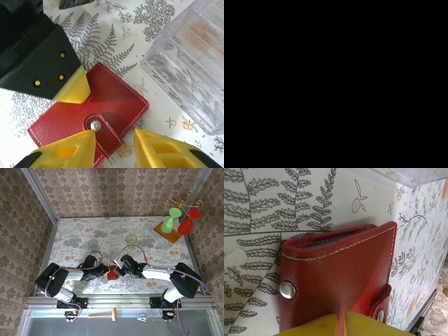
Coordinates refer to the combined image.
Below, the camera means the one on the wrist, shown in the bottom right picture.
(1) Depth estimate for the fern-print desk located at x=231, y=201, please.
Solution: Measured from the camera, the fern-print desk located at x=231, y=201 is 2.2in away.
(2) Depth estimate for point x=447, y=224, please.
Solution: Measured from the camera, point x=447, y=224 is 16.9in away.
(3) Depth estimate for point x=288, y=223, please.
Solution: Measured from the camera, point x=288, y=223 is 2.9in away.
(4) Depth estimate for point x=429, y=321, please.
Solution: Measured from the camera, point x=429, y=321 is 28.5in away.
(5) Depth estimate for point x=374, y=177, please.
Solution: Measured from the camera, point x=374, y=177 is 4.5in away.
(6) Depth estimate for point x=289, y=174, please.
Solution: Measured from the camera, point x=289, y=174 is 2.7in away.
